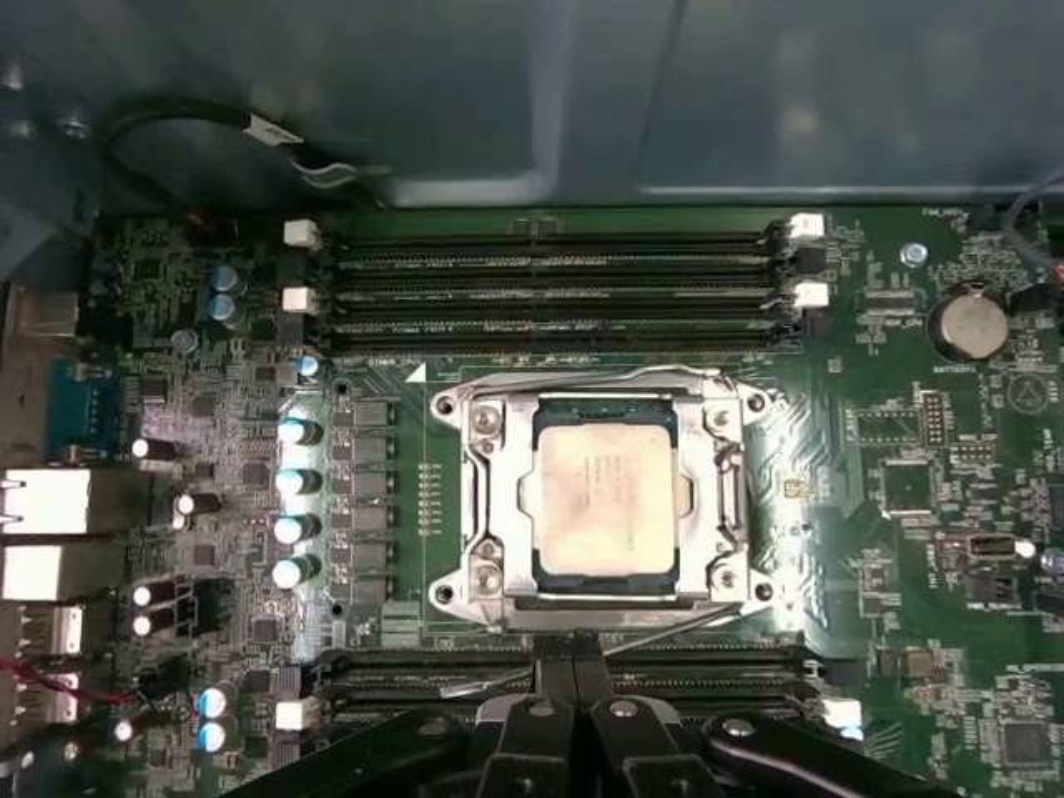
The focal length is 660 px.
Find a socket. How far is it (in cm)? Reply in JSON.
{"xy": [665, 373], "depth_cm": 20.0}
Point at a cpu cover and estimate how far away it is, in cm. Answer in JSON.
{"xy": [507, 499], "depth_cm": 19.1}
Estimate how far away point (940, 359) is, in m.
0.202
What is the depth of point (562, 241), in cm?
20.2
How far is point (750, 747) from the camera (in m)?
0.103
